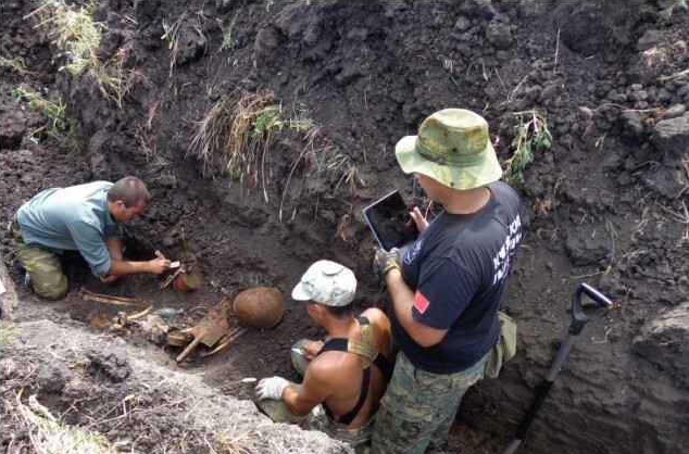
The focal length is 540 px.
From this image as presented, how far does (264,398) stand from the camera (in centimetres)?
335

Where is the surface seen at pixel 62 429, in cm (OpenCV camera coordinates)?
(-120, 86, 232)

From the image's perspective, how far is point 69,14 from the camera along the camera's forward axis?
5.13 metres

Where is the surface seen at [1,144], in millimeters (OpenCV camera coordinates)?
(-3069, -734, 4874)

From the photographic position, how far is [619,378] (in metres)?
3.15

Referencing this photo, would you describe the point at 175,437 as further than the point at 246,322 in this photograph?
No

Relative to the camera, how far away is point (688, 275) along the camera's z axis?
3.13 metres

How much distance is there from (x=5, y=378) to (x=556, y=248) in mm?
3096

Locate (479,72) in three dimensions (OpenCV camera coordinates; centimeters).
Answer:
(92, -105, 368)

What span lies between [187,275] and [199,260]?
15cm

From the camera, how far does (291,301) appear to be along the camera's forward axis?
13.8ft

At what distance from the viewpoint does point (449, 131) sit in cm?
226

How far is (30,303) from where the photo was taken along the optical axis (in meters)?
4.04

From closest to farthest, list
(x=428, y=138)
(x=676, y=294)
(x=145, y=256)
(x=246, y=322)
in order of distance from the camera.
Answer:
(x=428, y=138) < (x=676, y=294) < (x=246, y=322) < (x=145, y=256)

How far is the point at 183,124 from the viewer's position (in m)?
4.52

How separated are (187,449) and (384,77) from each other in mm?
2804

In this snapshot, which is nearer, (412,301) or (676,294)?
(412,301)

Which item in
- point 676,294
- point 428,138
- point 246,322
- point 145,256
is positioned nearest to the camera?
point 428,138

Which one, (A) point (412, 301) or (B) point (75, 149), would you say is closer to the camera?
(A) point (412, 301)

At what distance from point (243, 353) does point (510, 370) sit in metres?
1.88

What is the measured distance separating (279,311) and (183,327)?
0.76 metres

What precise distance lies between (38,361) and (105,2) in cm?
376

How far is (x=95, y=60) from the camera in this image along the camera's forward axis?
15.5 ft
